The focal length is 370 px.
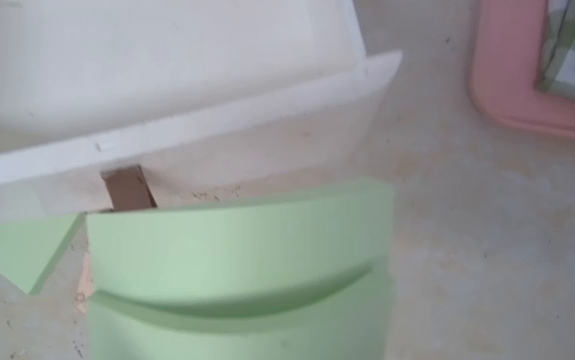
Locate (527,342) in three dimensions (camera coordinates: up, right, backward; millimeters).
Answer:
(-106, 164, -280)

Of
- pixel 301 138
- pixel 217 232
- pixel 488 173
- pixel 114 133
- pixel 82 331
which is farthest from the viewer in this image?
pixel 488 173

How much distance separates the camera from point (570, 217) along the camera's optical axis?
303 millimetres

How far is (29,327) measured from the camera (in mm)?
270

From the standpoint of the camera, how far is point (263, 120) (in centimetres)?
16.4

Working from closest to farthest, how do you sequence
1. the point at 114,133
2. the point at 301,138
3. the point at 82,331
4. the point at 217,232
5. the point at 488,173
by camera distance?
the point at 217,232 → the point at 114,133 → the point at 301,138 → the point at 82,331 → the point at 488,173

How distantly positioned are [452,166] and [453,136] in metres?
0.023

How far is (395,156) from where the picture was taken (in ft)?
1.020

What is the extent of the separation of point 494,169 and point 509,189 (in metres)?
0.017

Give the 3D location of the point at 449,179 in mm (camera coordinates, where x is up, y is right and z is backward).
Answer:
(0, 122, -307)

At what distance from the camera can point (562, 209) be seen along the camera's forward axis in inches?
11.96

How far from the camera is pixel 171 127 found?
0.532 ft

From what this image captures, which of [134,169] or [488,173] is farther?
[488,173]

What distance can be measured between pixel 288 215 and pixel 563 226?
12.36 inches

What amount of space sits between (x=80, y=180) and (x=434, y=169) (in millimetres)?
256

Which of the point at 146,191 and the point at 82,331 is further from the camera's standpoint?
the point at 82,331

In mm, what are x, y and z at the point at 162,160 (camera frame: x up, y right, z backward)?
(9, -64, -178)

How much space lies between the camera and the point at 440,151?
1.026 feet

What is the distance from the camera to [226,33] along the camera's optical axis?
0.237 metres

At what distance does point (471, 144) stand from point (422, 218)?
0.224 ft

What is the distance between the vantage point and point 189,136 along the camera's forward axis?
16.2 centimetres

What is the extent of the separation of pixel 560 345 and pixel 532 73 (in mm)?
190

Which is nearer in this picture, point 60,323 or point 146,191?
point 146,191
